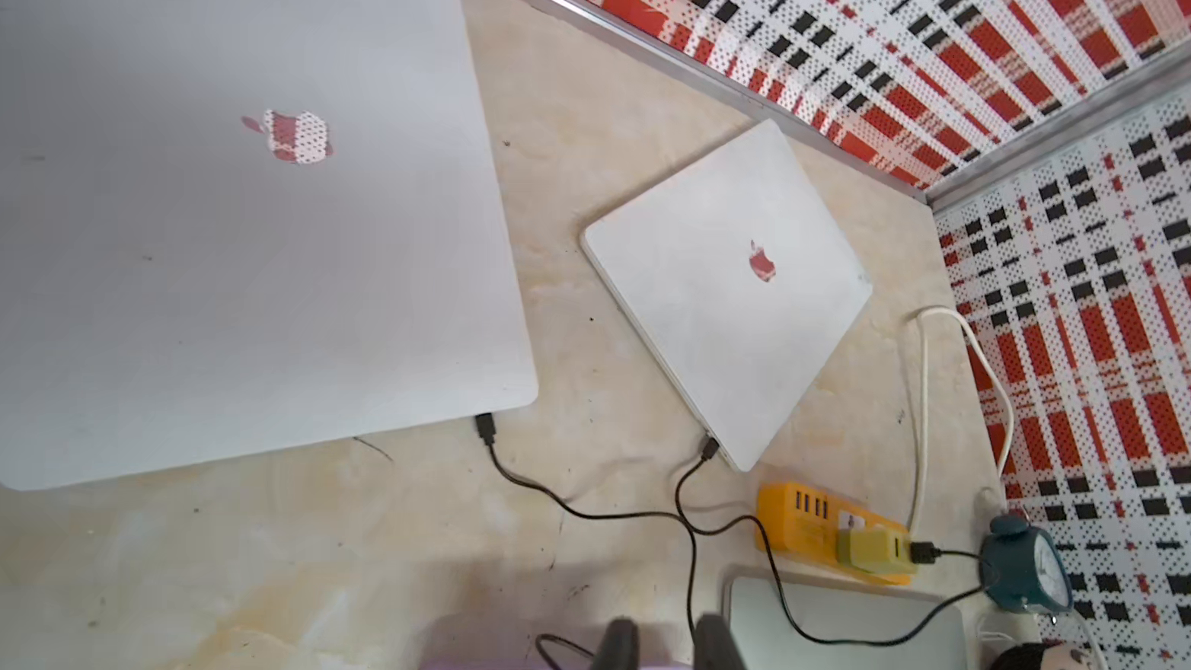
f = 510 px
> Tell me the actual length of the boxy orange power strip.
approx. 11.3 centimeters
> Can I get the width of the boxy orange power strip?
approx. 5.4 centimeters
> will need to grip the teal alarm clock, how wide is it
approx. 8.3 centimeters
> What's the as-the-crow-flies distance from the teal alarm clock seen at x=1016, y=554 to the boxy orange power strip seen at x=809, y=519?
approx. 32.0 centimeters
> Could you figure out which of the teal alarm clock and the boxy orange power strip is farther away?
the teal alarm clock
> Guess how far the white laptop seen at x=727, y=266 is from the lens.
approx. 44.6 centimeters
